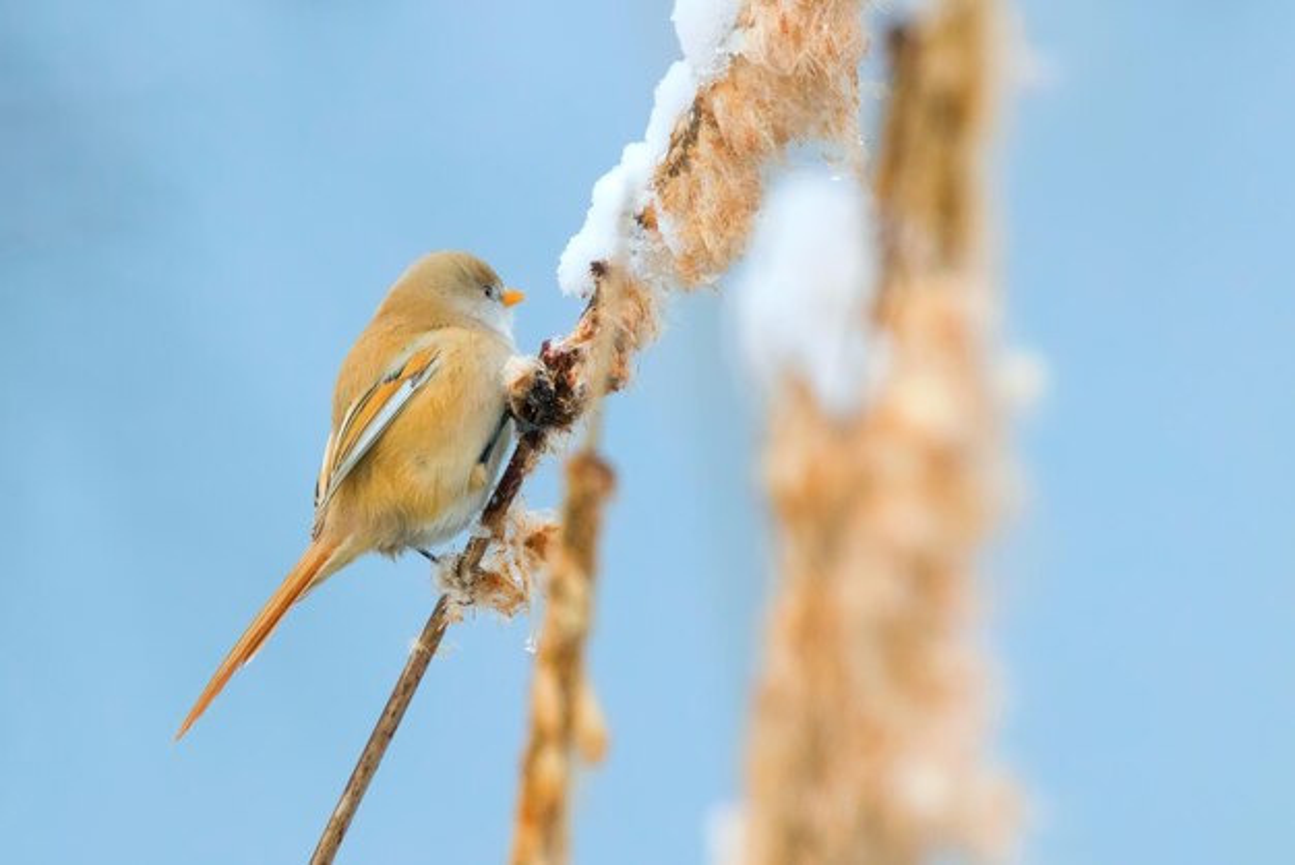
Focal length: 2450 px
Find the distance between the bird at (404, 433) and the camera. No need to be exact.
0.56 meters
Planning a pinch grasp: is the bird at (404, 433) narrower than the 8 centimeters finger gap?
yep
